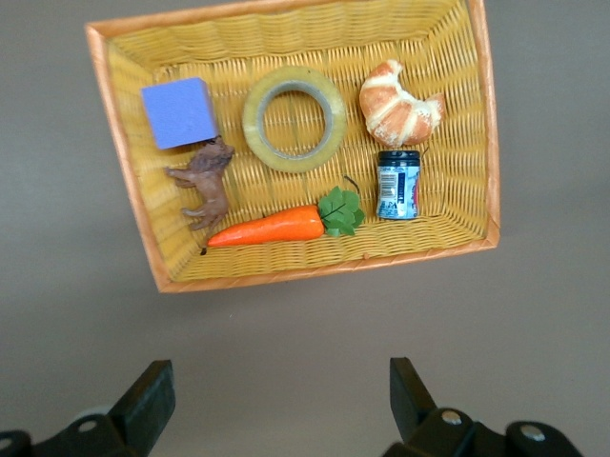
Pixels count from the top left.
After rotating the image 360 degrees, does the croissant appear to the left of the tape?
No.
If the croissant were slid straight up to the top edge of the photo, would it still be in the right half?
Yes.
